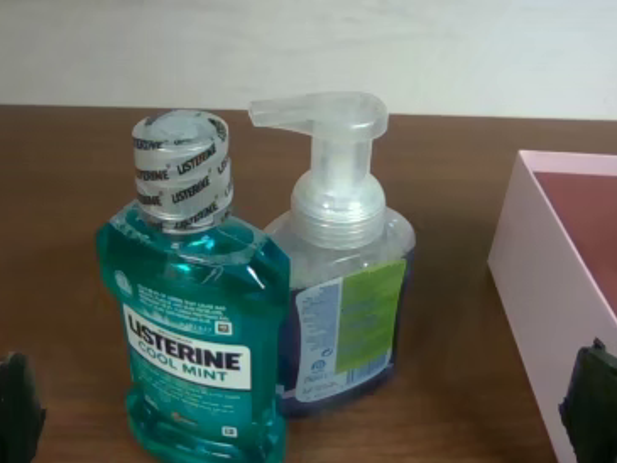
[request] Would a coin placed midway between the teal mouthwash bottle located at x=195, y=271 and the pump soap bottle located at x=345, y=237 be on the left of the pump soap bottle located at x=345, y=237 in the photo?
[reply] Yes
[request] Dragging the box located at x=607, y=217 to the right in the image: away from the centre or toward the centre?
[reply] Away from the centre
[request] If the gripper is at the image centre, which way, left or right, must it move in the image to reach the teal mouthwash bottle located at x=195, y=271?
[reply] Left
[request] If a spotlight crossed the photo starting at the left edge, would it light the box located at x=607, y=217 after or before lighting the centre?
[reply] After
